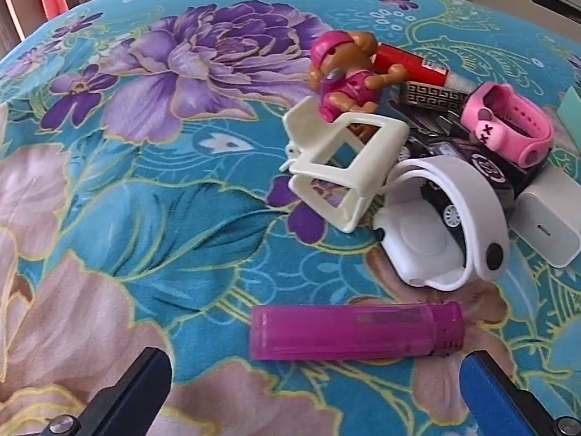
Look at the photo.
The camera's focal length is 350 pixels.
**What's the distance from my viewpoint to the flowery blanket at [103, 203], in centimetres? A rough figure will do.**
15 centimetres

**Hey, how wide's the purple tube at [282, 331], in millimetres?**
19 millimetres

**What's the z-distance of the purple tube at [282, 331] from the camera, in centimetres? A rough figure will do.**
11 centimetres

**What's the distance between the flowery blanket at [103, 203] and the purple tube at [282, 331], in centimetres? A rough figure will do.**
11 centimetres

